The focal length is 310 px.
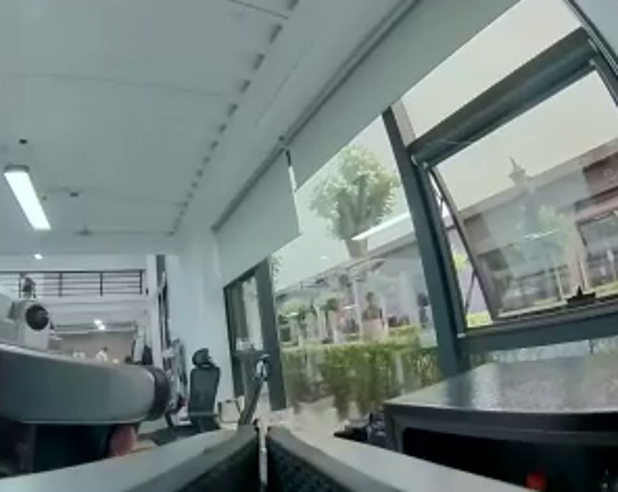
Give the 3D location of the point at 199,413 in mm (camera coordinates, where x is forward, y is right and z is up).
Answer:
(2352, -907, -1436)

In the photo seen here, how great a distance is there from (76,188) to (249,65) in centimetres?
213.2

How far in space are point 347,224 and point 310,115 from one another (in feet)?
2.479

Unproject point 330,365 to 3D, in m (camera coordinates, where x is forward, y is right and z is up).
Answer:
(1.968, 0.155, -0.774)

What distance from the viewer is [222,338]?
3.238 metres

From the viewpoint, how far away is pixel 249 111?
2.132 m

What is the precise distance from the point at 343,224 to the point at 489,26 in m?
1.227

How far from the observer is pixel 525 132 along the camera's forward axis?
3.593 feet

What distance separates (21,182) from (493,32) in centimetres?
301.2

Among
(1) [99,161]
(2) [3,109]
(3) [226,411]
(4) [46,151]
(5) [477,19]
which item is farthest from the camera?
(3) [226,411]

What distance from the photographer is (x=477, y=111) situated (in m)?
1.172

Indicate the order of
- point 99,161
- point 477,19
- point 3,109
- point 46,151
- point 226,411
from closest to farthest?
point 477,19
point 3,109
point 46,151
point 99,161
point 226,411

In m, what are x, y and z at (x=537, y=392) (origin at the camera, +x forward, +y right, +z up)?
(0.358, 0.312, -0.187)

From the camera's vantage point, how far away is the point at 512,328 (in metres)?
1.047

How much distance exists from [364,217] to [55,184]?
9.357ft

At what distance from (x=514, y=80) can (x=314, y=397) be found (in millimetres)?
2101

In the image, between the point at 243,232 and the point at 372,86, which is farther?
the point at 243,232

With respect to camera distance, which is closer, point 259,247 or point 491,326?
point 491,326

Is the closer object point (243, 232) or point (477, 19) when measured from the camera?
point (477, 19)

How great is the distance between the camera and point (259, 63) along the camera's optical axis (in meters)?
1.927

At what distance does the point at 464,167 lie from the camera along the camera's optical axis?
52.00 inches

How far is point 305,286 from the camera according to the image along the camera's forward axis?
221.1 cm

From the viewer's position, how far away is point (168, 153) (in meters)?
2.571
